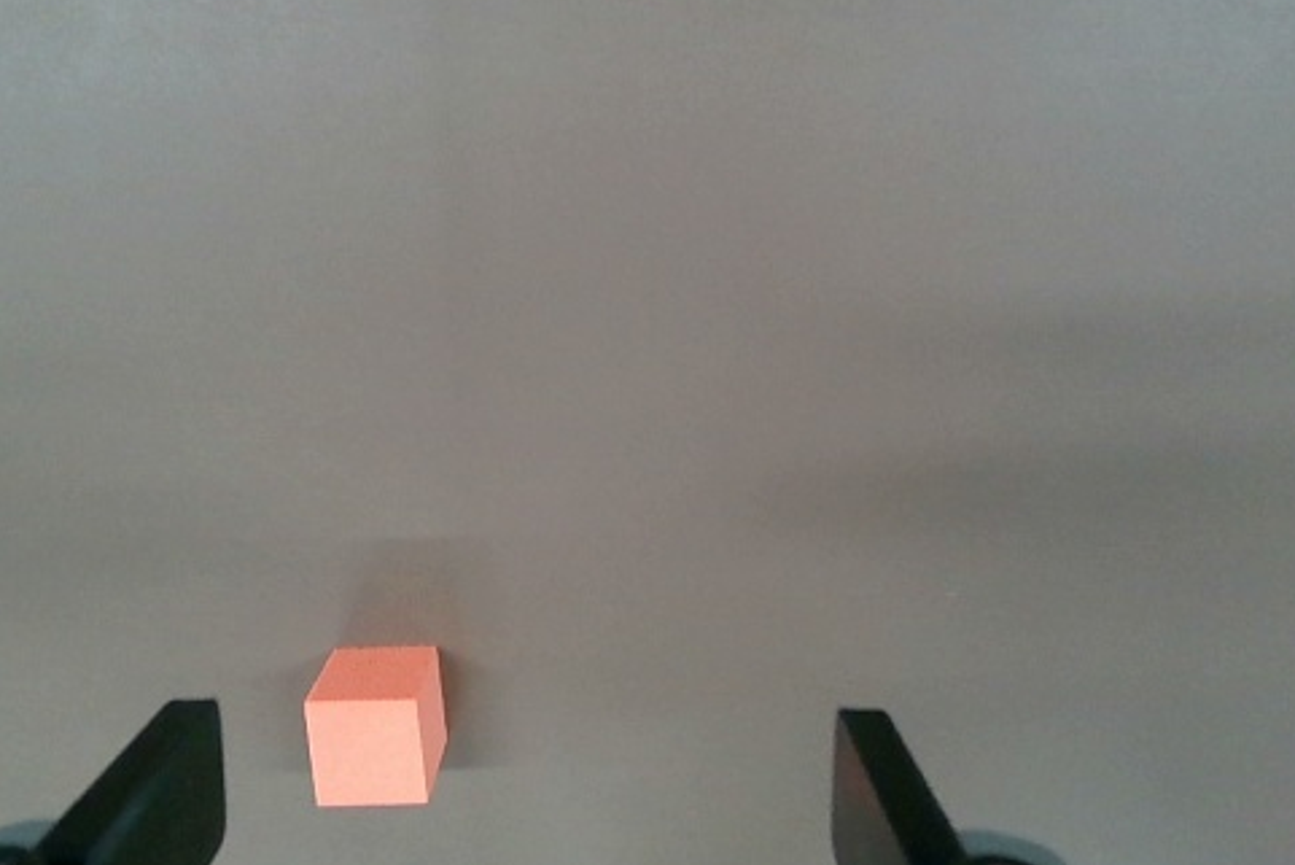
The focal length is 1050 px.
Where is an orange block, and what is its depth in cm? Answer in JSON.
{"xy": [375, 701], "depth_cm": 54.4}
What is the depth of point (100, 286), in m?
0.554
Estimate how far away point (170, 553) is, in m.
0.588
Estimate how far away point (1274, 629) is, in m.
0.591
